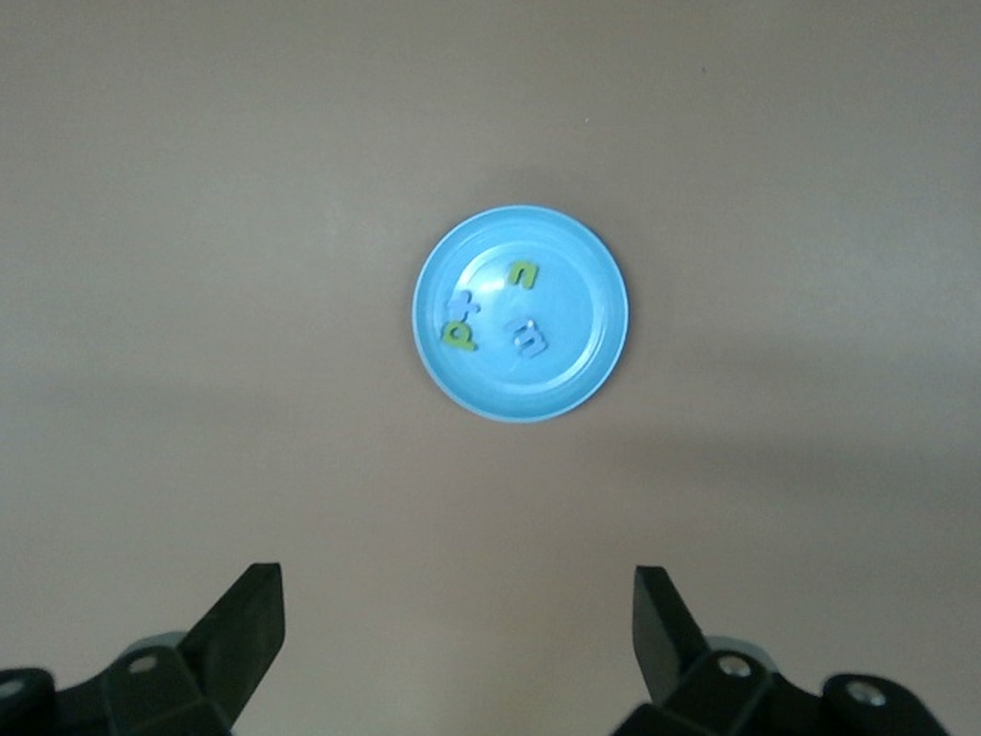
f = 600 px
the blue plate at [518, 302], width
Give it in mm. 200 mm
